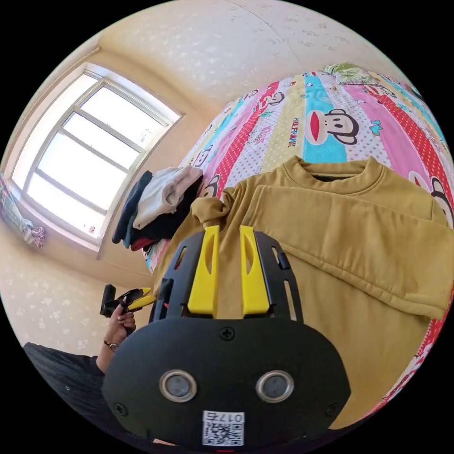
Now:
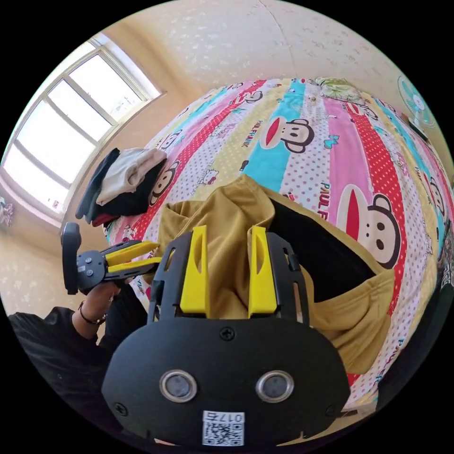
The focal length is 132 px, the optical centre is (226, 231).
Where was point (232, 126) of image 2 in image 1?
[268, 129]
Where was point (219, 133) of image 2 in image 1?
[255, 138]
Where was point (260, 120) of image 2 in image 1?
[296, 117]
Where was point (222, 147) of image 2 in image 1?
[265, 151]
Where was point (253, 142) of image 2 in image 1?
[299, 140]
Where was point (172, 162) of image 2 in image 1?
[211, 177]
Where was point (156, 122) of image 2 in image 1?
[183, 145]
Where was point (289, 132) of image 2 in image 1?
[333, 123]
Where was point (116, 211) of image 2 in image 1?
[154, 234]
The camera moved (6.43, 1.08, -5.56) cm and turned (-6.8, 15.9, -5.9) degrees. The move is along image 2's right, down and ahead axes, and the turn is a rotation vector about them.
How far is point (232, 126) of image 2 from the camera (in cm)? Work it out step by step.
In image 1: (268, 129)
Lens distortion: too large to triangulate
Estimated depth: about 42.9 cm
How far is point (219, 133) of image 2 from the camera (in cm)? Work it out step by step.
In image 1: (255, 138)
Lens distortion: too large to triangulate
Estimated depth: about 44.2 cm
